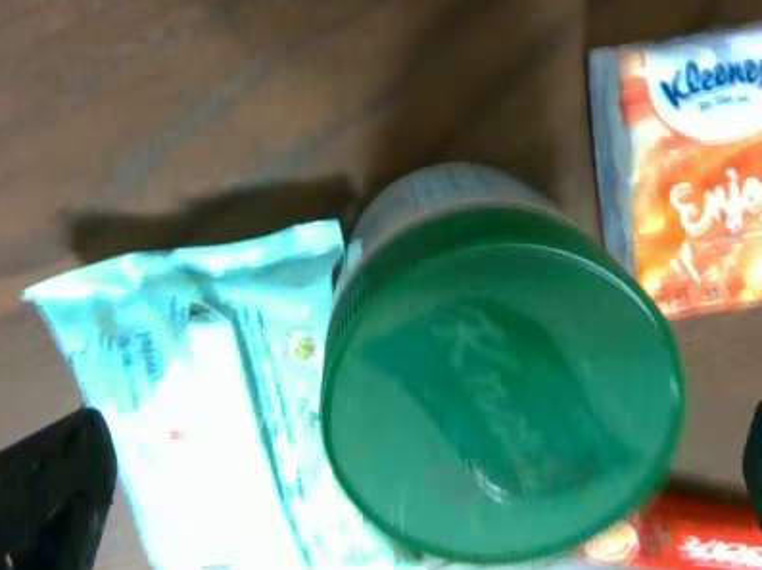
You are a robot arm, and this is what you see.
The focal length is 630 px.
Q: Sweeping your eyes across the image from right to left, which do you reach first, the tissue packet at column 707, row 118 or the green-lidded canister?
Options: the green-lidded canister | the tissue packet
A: the tissue packet
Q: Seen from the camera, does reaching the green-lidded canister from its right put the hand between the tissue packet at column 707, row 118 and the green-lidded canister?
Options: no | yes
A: yes
